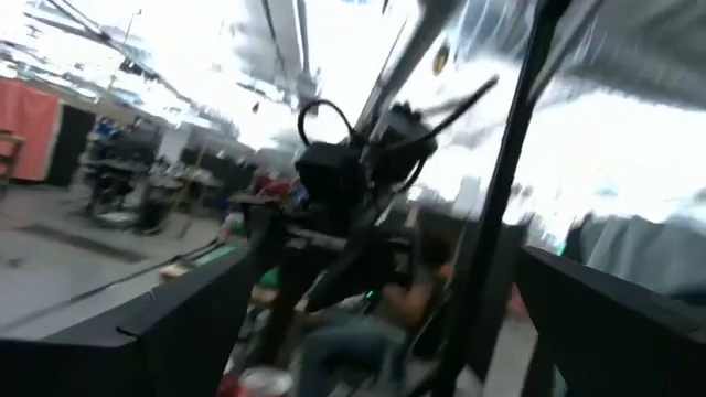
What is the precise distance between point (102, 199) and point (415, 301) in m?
5.278

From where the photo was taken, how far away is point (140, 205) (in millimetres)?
5413

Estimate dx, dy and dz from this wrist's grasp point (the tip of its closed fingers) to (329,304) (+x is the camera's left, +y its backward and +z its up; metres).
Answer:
(0.030, -0.166, -0.061)

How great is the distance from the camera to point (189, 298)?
0.237ft

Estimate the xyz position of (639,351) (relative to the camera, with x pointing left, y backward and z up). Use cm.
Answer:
(-5.3, -6.5, -2.8)

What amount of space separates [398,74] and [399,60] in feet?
0.624

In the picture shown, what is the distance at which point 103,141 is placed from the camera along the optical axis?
534.8cm

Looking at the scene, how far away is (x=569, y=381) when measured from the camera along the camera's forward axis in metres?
0.084

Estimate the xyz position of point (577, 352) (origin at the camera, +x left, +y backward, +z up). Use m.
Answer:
(-0.051, -0.081, -0.035)

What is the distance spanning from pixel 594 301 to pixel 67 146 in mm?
6947

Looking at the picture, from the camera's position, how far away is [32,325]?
2.397 metres

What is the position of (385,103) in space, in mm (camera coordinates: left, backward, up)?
(-254, -2996, 825)

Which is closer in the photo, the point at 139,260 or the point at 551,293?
the point at 551,293

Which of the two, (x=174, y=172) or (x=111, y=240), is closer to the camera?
(x=111, y=240)

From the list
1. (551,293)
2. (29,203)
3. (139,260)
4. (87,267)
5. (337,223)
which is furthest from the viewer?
(29,203)

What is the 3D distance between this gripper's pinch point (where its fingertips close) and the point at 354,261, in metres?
0.189

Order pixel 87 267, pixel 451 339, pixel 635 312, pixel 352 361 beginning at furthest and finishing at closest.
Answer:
1. pixel 87 267
2. pixel 352 361
3. pixel 451 339
4. pixel 635 312

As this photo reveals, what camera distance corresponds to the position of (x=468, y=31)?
233.7 cm

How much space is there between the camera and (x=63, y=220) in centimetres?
475.7

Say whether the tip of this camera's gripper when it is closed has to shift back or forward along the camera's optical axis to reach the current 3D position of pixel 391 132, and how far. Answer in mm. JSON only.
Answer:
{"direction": "forward", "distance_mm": 245}

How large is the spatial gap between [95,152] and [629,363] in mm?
6639

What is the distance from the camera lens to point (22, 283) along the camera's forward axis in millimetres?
2884

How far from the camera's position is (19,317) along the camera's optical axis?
245.6cm

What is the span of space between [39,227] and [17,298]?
6.647ft

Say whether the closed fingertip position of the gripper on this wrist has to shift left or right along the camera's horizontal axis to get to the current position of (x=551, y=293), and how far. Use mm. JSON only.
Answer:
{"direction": "right", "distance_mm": 39}

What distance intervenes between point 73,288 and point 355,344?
275.5cm
